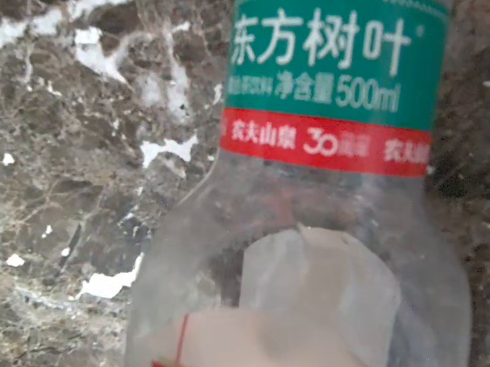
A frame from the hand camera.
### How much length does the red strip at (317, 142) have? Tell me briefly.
around 1.4 in

